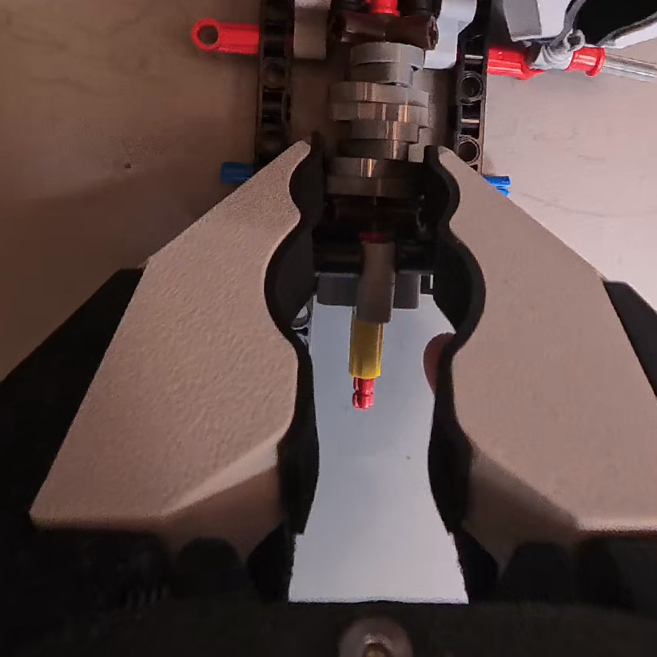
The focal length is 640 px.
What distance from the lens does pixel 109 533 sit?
2.73 inches

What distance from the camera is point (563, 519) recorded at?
0.219 feet

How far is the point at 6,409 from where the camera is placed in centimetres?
8.0

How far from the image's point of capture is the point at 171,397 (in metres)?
0.08

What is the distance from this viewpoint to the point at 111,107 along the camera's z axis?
6.19 inches

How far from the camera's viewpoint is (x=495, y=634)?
0.183 feet

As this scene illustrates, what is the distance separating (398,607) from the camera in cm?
5.8

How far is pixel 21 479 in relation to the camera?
0.07 m

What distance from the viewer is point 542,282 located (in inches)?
3.59
